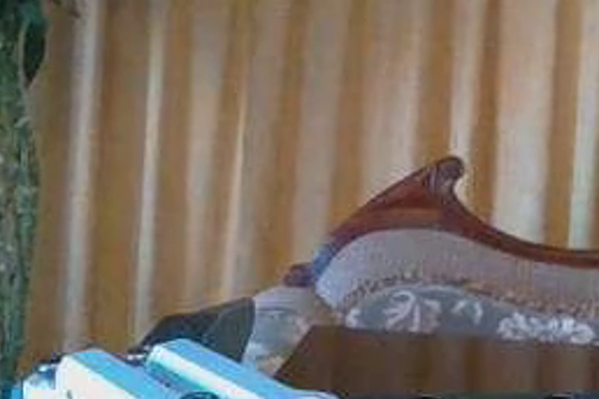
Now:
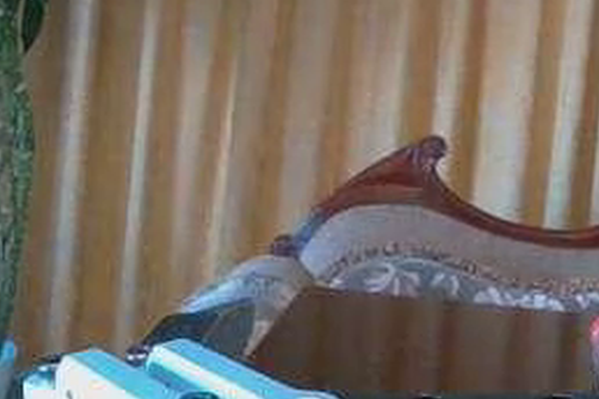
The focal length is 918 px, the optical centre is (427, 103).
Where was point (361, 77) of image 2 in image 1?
[373, 98]
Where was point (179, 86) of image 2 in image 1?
[188, 115]
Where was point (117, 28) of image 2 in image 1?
[122, 58]
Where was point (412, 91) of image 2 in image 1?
[426, 111]
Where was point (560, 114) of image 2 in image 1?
[581, 129]
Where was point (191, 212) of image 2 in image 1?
[204, 243]
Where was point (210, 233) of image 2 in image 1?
[223, 264]
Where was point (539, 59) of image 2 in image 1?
[557, 73]
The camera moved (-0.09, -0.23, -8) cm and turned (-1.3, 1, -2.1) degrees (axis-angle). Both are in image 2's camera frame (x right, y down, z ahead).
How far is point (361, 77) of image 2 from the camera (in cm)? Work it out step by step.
Match in image 1: (373, 98)
Lens distortion: small
Corrected for the turn = (373, 98) rotated by (1.3, -1, 2.1) degrees = (357, 75)
Shift in x = 357 - 361 = -4 px, too small to triangulate
Estimated depth ≈ 262.3 cm
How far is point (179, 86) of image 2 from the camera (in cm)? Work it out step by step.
Match in image 1: (188, 115)
Lens distortion: small
Corrected for the turn = (188, 115) rotated by (1.3, -1, 2.1) degrees = (171, 85)
Shift in x = 171 - 179 = -8 px, too small to triangulate
Estimated depth ≈ 263.8 cm
